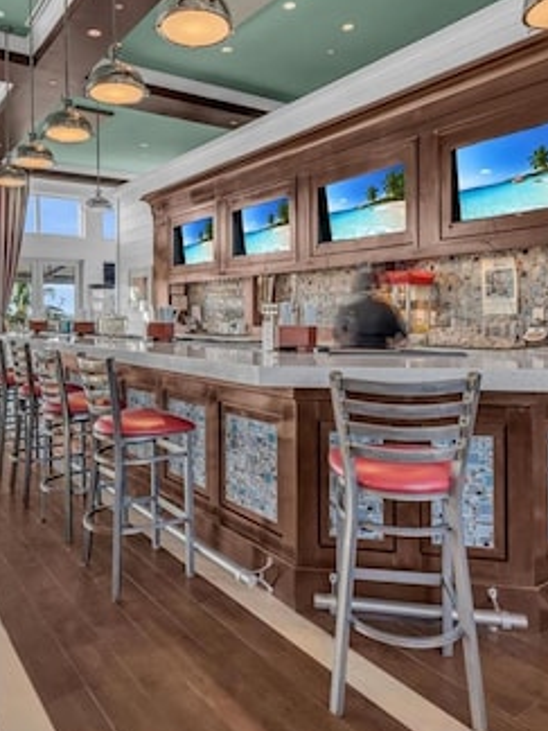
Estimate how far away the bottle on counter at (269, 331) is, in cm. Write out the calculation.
Opposite edges: (269, 303), (269, 353)
Real span: about 25.8 cm
Span in the image = 353 - 303 = 50 px
Focal length: about 600 px
Distance = focal length * real span / span in the image = 600 * 25.8 / 50 = 309.6 cm
